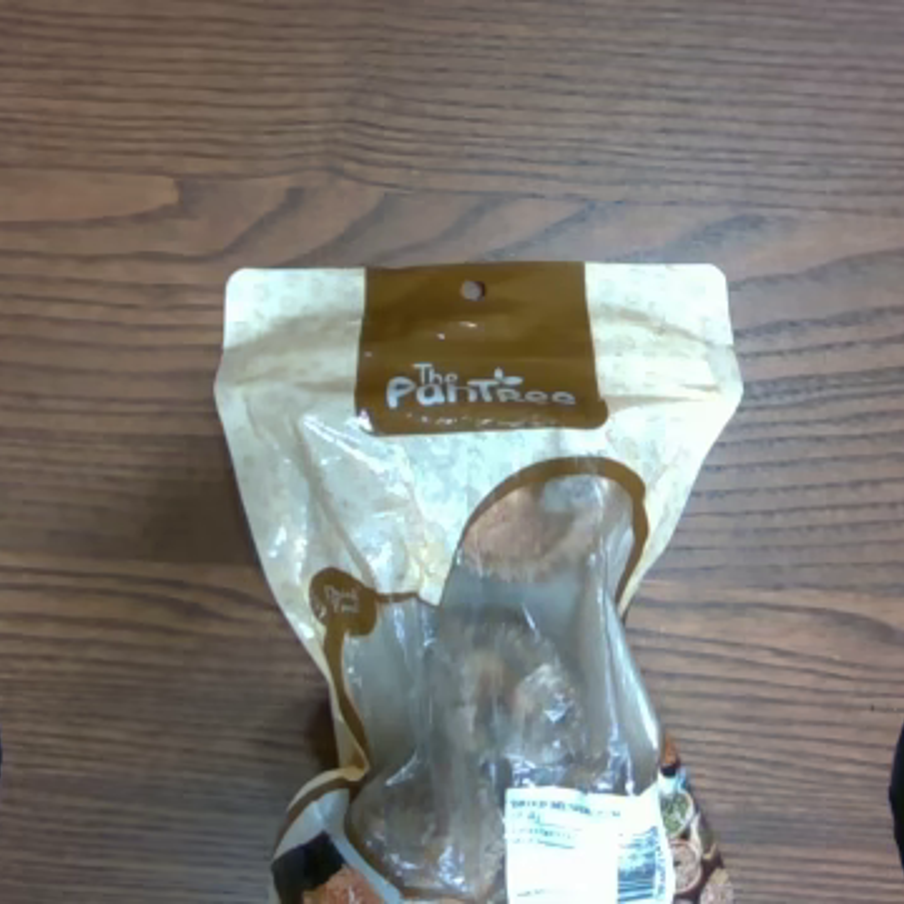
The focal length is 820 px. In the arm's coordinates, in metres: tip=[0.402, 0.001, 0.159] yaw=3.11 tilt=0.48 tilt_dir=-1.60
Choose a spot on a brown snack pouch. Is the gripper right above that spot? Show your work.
Brown snack pouch: pixel (478, 410)
Going straight down, the gripper lands at: (421, 583)
Error right in the picture ≈ 0.015 m
Error up in the picture ≈ 0.049 m
Picture right, in the arm's axes = (cos(yaw), sin(yaw)) = (cos(3.11), sin(3.11)) = (-1.000, 0.032)
Picture up, in the arm's axes = (-sin(yaw), cos(yaw)) = (-0.032, -1.000)
Move = error right × picture right + error up × picture up = 0.015 × (-1.000, 0.032) + 0.049 × (-0.032, -1.000) = (-0.017, -0.049) m
Target = tip + move = (0.402, 0.001) + (-0.017, -0.049) = (0.385, -0.048) m
Distance to move = √((-0.017)² + (-0.049)²) = 0.052 m
Lined up (within 0.02 m)? 0.052 ≥ 0.02, so no
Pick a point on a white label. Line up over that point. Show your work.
White label: pixel (588, 844)
Going straight down, the gripper lands at: (421, 583)
Error right in the picture ≈ 0.047 m
Error up in the picture ≈ -0.074 m
Picture right, in the arm's axes = (cos(yaw), sin(yaw)) = (cos(3.11), sin(3.11)) = (-1.000, 0.032)
Picture up, in the arm's axes = (-sin(yaw), cos(yaw)) = (-0.032, -1.000)
Move = error right × picture right + error up × picture up = 0.047 × (-1.000, 0.032) + (-0.074) × (-0.032, -1.000) = (-0.045, 0.076) m
Target = tip + move = (0.402, 0.001) + (-0.045, 0.076) = (0.357, 0.077) m
Distance to move = √((-0.045)² + 0.076²) = 0.088 m
Already lined up (within 0.02 m)? 0.088 ≥ 0.02, so no
